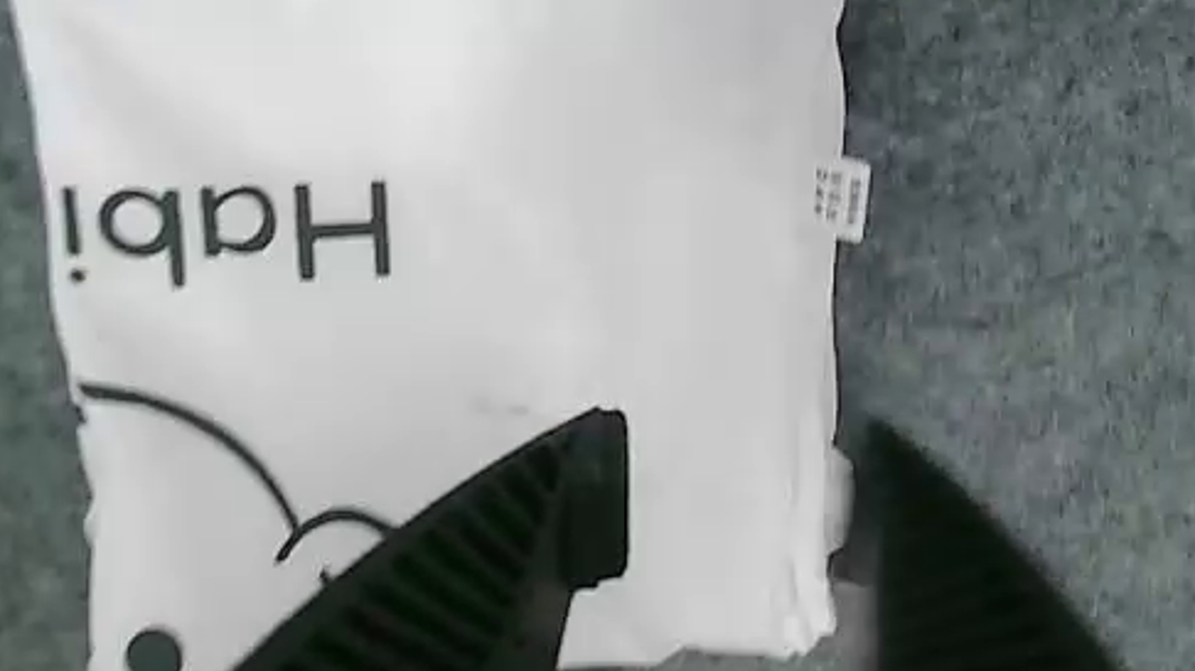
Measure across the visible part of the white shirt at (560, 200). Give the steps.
True size ≈ 15.1 cm
Edges: (48, 247), (865, 173)
Size in the image = √((865 − 48)² + (247 − 173)²) = 820 px
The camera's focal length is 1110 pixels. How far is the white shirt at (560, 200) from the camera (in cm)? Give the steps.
Depth = focal length × true size / size in the image = 1110 × 15.1 / 820 = 20.4 cm
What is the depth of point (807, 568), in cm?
23.1
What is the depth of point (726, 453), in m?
0.224
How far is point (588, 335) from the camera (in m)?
0.217
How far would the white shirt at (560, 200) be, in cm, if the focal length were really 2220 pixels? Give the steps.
Depth = focal length × true size / size in the image = 2220 × 15.1 / 820 = 40.9 cm
